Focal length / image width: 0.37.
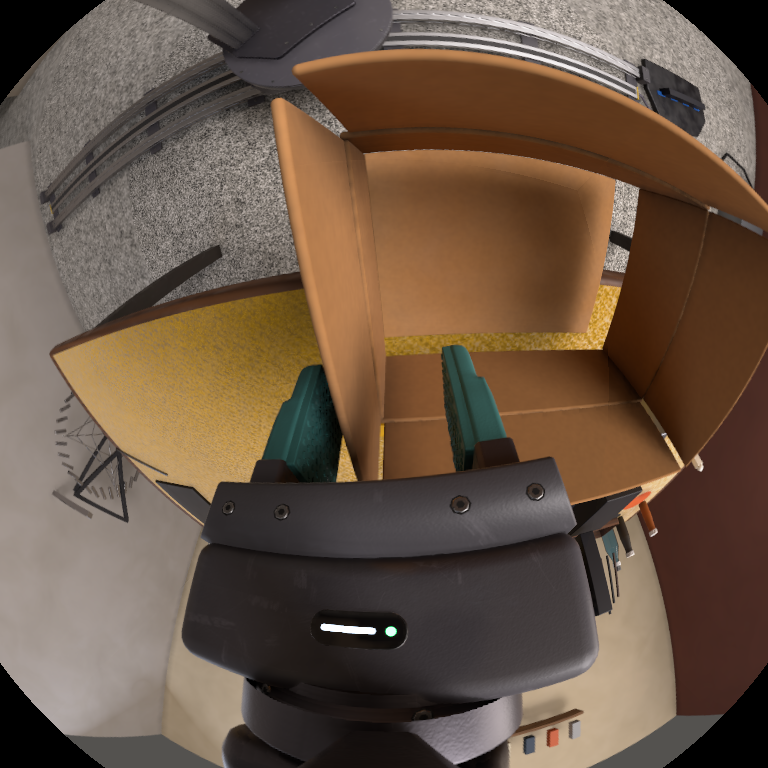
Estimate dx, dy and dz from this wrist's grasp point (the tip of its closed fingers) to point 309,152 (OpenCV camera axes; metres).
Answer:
(-0.019, -0.056, -0.081)

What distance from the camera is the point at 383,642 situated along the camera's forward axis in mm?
37

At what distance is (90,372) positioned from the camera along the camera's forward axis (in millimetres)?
343

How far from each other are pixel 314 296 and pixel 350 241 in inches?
2.30

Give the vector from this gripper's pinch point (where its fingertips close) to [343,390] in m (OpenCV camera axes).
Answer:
(-0.014, 0.000, -0.046)

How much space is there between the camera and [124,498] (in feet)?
3.651

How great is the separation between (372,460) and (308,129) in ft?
0.455

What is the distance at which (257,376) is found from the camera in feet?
1.118

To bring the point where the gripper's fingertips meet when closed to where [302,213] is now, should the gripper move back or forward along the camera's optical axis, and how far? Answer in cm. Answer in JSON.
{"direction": "back", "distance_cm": 8.2}

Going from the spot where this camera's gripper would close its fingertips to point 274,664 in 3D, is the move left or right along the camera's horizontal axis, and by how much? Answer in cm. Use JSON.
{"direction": "left", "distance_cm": 2.4}

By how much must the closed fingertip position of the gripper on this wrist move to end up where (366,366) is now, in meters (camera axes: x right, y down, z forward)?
(-0.010, -0.010, 0.008)

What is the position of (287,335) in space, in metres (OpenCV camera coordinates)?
(-0.107, -0.054, 0.301)

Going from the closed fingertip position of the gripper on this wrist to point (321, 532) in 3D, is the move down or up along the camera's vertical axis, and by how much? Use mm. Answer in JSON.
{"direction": "down", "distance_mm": 32}

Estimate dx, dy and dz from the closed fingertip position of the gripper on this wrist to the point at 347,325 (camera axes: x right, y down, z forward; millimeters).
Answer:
(-14, -21, -36)

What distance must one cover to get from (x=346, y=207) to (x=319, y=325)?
0.210ft

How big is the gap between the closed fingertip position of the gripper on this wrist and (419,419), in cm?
7.6

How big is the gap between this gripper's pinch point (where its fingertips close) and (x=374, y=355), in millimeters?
39

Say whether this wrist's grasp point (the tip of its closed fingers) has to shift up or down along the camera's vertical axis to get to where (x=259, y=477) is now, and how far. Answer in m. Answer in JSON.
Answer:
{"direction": "down", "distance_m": 0.027}

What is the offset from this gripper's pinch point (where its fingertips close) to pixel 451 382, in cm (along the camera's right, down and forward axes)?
(2.2, -0.2, -3.3)

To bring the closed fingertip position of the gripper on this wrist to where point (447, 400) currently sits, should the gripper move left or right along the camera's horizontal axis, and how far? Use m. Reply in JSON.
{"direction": "right", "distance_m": 0.024}
